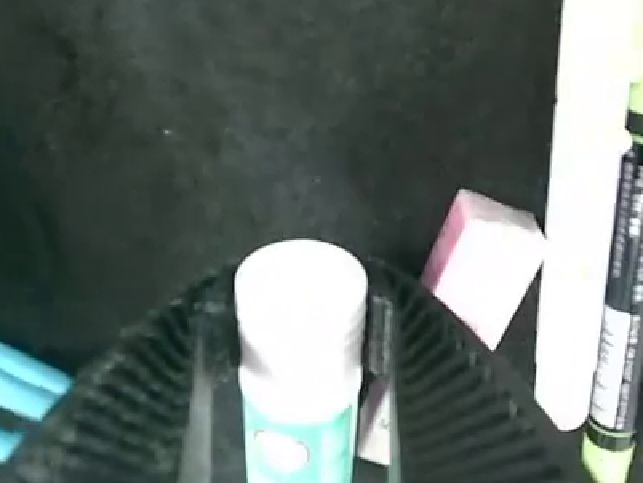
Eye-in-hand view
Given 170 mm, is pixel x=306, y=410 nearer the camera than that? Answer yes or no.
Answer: yes
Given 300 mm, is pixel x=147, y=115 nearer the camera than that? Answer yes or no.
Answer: yes
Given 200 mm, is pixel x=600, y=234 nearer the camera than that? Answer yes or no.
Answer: yes
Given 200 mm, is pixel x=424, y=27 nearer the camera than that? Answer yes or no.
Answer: yes
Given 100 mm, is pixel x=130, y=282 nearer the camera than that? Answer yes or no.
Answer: no
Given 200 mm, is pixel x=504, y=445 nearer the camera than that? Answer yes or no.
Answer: yes
